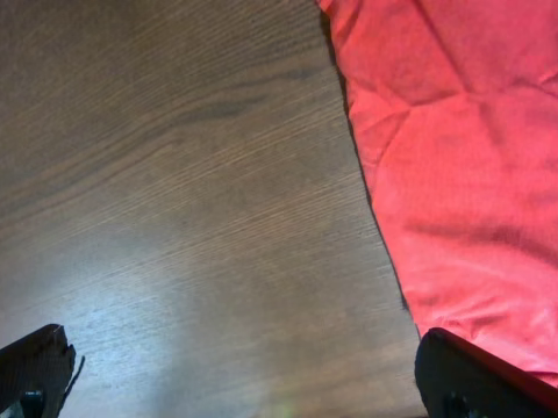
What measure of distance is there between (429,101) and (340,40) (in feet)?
0.211

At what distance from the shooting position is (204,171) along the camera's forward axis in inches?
10.24

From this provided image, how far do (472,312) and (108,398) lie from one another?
1.166 feet

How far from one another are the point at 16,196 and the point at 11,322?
5.74 inches

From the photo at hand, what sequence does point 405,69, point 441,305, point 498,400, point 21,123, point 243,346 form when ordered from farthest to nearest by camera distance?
point 243,346 > point 441,305 > point 21,123 > point 405,69 > point 498,400

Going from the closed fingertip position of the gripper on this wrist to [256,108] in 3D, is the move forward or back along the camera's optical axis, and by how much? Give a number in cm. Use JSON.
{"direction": "forward", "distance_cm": 14.5}

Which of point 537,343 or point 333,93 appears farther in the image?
point 537,343

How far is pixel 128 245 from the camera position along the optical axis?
0.961 ft

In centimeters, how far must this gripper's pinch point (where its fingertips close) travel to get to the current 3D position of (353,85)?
17.6

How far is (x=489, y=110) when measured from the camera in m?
0.227

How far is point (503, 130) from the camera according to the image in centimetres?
23.1

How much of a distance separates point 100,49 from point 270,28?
0.109 meters

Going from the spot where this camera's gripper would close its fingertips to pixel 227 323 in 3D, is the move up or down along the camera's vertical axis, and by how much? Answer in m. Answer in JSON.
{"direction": "down", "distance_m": 0.063}

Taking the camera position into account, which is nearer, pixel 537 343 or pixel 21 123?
pixel 21 123

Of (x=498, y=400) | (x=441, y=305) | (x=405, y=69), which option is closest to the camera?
(x=498, y=400)

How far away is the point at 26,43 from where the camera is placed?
23.0 centimetres

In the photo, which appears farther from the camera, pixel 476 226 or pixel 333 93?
pixel 476 226

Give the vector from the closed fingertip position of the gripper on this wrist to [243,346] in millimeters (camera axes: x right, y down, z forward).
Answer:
(-22, 86, 235)

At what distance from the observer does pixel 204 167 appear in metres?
0.259

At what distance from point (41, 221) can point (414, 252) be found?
288 millimetres

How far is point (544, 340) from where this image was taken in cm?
29.5

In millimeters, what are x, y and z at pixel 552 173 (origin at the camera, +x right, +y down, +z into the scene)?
(162, -21, 239)

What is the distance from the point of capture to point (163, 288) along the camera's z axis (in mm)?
309

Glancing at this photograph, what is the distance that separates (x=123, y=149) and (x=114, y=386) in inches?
10.15

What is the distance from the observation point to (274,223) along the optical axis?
27.4 cm

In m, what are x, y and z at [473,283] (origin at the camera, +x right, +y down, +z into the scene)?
(0.137, 0.053, 0.281)

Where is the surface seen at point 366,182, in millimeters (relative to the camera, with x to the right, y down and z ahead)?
(57, -17, 255)
